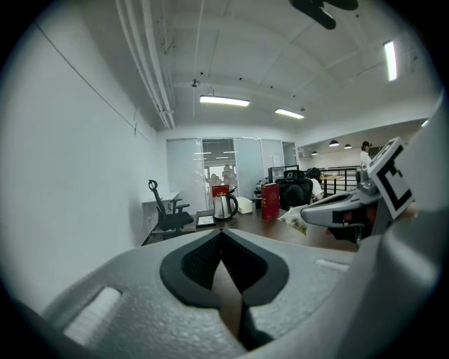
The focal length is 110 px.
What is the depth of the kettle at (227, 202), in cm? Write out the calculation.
Physical span: about 20.2 cm
Endpoints: (213, 203), (237, 202)
Apparent span = sqrt((237 - 213)^2 + (203 - 202)^2) = 24 px
Distance = focal length * physical span / apparent span = 110 * 20.2 / 24 = 92.6 cm
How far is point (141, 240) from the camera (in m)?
1.397
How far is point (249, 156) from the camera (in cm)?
363.4
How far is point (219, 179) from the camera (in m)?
3.365
